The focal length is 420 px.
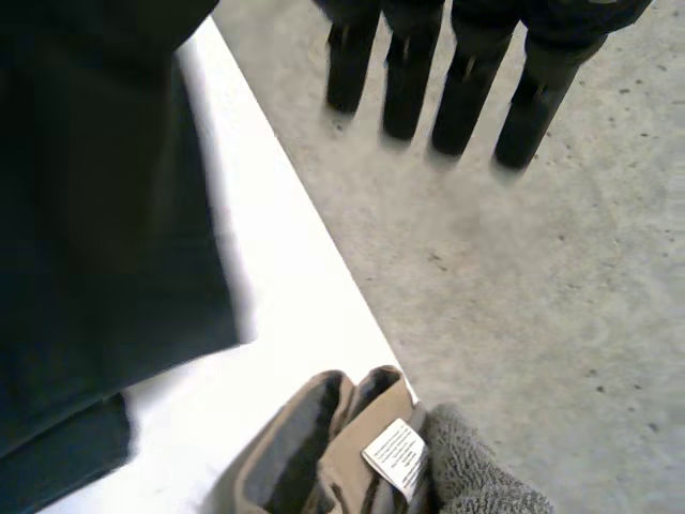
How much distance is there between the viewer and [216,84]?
1.445 ft

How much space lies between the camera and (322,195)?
549mm

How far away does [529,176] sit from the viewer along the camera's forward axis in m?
0.488

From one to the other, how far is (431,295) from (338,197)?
0.172 m

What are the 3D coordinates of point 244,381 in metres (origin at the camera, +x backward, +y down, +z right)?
(-0.247, 0.075, -0.055)

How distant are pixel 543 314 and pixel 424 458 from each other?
0.338 meters

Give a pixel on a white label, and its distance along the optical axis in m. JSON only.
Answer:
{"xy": [397, 451], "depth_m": 0.233}

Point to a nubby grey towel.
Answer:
(482, 483)

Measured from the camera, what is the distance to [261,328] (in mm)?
292

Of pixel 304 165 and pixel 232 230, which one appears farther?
pixel 304 165

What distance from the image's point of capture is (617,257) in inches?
18.85

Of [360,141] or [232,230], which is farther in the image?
[360,141]

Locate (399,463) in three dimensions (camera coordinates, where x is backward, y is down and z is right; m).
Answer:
(-0.227, 0.113, 0.033)

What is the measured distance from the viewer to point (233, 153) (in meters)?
0.392

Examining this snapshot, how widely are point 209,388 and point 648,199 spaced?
0.493 meters

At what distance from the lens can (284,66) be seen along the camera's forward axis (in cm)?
53.3

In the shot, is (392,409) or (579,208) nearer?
(392,409)

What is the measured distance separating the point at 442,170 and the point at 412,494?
38.0 centimetres

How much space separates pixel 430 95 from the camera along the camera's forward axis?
1.629 feet
